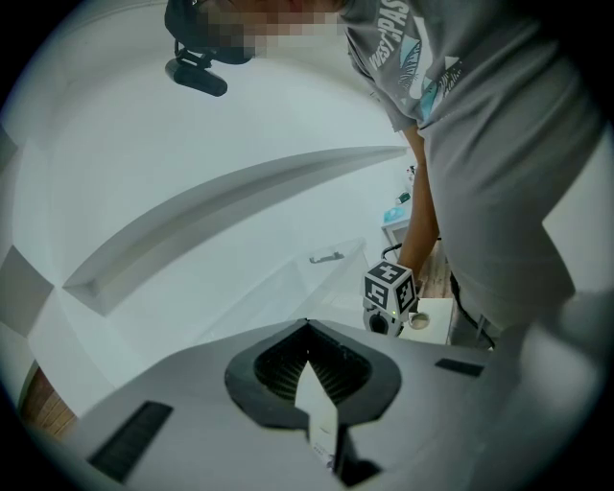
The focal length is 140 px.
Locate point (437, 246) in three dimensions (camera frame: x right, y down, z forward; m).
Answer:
(1.712, 0.021, 1.531)

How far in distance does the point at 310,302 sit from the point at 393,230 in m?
1.261

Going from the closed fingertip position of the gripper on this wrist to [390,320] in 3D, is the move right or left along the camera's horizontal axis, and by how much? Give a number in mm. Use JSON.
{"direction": "right", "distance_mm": 164}

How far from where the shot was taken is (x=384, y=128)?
1.828m

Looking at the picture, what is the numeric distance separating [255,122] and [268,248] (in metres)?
0.631

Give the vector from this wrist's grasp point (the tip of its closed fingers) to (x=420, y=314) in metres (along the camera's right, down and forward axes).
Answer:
(0.333, 0.155, 0.239)

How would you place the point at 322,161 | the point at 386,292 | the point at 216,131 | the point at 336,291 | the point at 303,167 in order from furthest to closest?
the point at 322,161
the point at 303,167
the point at 216,131
the point at 336,291
the point at 386,292

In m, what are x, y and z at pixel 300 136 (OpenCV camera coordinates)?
(-0.040, -0.610, 0.699)

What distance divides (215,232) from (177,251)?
0.558 feet

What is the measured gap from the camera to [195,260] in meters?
0.486

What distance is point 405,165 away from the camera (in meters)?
2.389

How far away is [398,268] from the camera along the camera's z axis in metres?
0.230

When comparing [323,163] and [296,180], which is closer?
[296,180]

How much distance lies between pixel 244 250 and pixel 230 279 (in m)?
0.135

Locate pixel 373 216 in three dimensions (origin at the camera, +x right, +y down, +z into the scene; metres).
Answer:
(0.588, -0.261, 1.216)

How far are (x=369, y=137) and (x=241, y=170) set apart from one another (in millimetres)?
1495

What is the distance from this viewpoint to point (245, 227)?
61.8 cm

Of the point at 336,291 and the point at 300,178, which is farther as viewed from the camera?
the point at 300,178

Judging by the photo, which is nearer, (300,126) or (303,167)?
(300,126)

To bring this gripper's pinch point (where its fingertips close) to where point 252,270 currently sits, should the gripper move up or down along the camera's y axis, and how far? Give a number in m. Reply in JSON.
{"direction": "down", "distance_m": 0.059}

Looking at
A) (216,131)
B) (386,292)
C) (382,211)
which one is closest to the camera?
(386,292)

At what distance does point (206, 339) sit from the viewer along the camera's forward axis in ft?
1.467

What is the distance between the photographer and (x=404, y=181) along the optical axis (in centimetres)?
204.7

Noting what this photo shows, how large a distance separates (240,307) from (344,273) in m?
0.476

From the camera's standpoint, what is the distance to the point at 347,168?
1.150 metres

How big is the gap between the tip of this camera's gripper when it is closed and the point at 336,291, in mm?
222

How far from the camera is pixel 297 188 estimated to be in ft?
2.692
